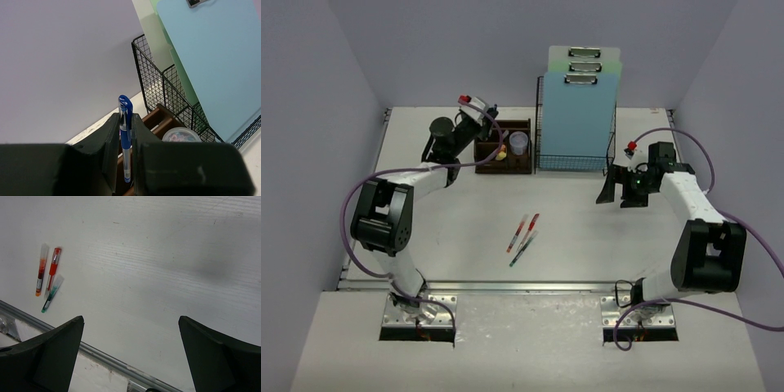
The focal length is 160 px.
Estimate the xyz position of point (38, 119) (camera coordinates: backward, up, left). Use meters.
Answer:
(-0.387, -0.048, 0.229)

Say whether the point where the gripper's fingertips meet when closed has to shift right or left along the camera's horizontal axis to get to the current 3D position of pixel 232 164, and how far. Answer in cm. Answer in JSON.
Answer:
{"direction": "right", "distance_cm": 2.6}

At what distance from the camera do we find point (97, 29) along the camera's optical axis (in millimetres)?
373

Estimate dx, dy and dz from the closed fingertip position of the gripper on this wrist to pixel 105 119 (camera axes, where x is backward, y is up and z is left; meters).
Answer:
(-0.346, -0.043, 0.077)

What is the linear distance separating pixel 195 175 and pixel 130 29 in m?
0.45

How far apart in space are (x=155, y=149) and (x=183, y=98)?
0.25m

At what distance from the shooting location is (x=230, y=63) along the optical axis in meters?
0.29

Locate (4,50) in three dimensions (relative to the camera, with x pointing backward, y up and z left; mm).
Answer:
(-290, 91, 234)

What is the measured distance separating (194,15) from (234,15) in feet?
0.31

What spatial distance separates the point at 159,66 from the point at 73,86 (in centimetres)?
22.0

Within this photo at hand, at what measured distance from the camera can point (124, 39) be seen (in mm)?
428

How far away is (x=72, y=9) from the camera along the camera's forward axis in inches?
12.75

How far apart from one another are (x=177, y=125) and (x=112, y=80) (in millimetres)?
250

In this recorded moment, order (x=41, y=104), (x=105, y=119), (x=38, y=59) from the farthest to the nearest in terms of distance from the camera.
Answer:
(x=105, y=119), (x=41, y=104), (x=38, y=59)

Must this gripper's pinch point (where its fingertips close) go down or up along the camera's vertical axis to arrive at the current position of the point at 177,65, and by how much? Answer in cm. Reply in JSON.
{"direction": "up", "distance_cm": 8.1}

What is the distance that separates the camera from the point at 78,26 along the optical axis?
347mm

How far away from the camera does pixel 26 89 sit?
34.2cm

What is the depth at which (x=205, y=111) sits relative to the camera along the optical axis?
27.2cm

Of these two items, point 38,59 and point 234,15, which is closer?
point 234,15

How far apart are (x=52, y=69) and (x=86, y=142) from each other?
0.33m

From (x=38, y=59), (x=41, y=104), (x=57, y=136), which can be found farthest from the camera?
(x=57, y=136)

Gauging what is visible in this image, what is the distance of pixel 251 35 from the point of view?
0.31 m

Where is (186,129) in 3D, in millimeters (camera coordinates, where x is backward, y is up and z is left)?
(-258, -47, -90)

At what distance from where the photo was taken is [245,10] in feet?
0.99

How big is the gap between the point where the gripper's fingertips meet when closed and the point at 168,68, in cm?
17.6

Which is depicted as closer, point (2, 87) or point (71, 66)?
point (2, 87)

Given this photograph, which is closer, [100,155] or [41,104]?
[100,155]
